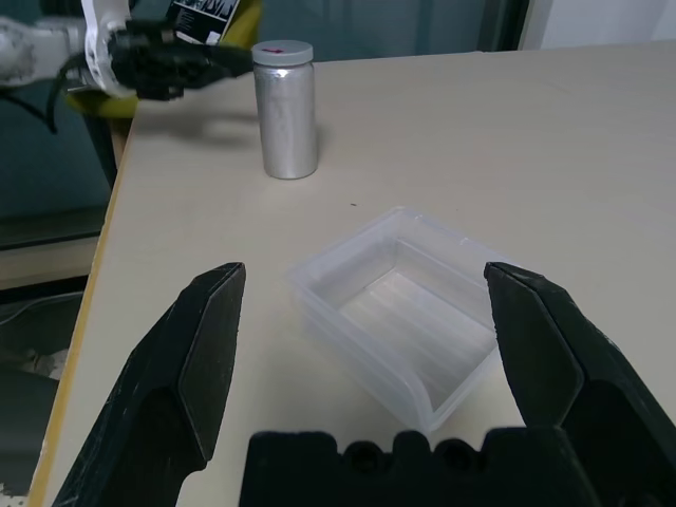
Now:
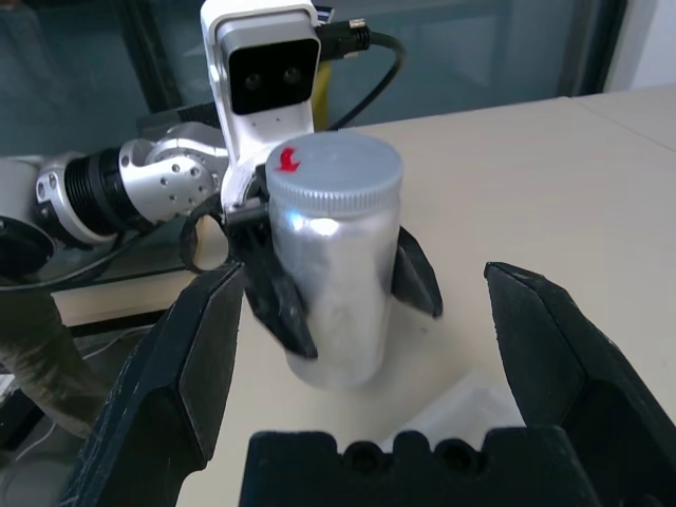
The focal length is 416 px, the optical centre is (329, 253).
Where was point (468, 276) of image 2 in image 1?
[407, 172]
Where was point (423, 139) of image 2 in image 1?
[356, 78]
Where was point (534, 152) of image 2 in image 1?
[459, 89]
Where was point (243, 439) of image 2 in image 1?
hidden
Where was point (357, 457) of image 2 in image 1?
on the gripper
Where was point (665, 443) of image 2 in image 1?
on the gripper
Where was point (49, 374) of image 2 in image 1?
out of view
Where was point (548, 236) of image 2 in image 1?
[475, 144]
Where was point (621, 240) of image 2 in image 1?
[536, 146]
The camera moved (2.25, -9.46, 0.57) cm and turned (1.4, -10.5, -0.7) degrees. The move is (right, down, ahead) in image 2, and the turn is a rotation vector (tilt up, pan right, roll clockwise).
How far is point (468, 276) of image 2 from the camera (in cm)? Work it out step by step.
In image 1: (407, 172)
Lens distortion: small
Corrected for the turn = (407, 172) rotated by (-1.4, 10.5, 0.7) degrees = (490, 180)
Shift in y = 180 - 276 = -96 px
Pixels from centre = 180 - 253 = -73 px
Depth = (focal length * move down - pixels from centre * move ahead) / shift = (416 * (-9.46) - (-73) * 0.57) / (-96) = (-3935.36 - (-41.61)) / (-96) = -3893.75 / (-96) = 40.6 cm
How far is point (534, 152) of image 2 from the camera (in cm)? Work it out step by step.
In image 1: (459, 89)
Lens distortion: small
Corrected for the turn = (459, 89) rotated by (-1.4, 10.5, 0.7) degrees = (549, 90)
Shift in y = 90 - 152 = -62 px
Pixels from centre = 90 - 253 = -163 px
Depth = (focal length * move down - pixels from centre * move ahead) / shift = (416 * (-9.46) - (-163) * 0.57) / (-62) = (-3935.36 - (-92.91)) / (-62) = -3842.45 / (-62) = 62.0 cm
